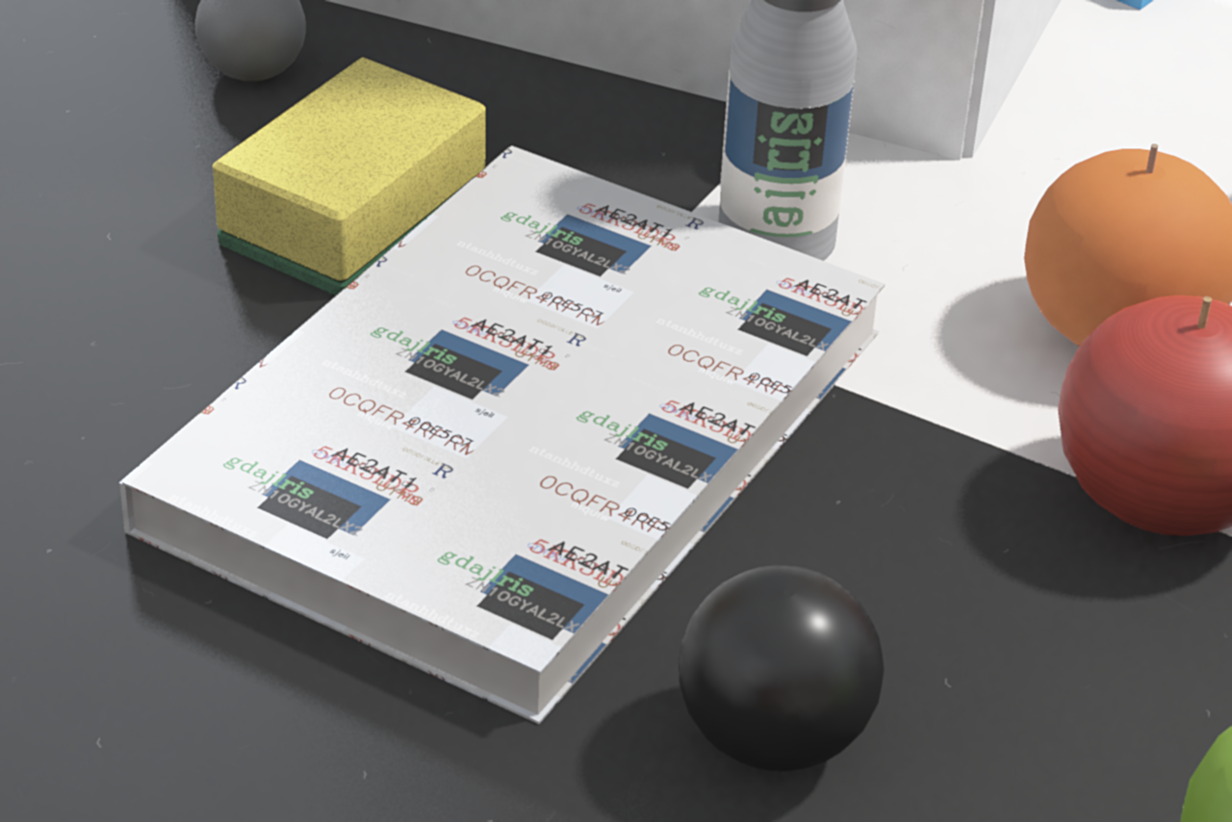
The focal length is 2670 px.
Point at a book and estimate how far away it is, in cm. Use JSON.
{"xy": [507, 426], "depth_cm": 82.7}
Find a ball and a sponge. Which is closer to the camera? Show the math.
Ball: pixel (781, 668), depth ≈ 71.1 cm
Sponge: pixel (346, 173), depth ≈ 90.7 cm
Depths: 71.1 < 90.7
Answer: ball
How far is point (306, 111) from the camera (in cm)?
93.6
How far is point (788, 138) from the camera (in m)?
0.90
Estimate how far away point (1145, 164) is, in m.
0.87
